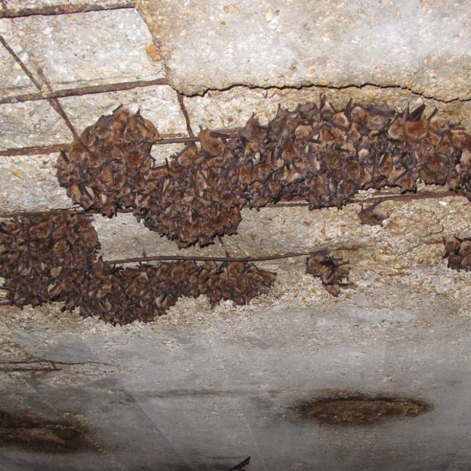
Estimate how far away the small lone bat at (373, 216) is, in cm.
219.3
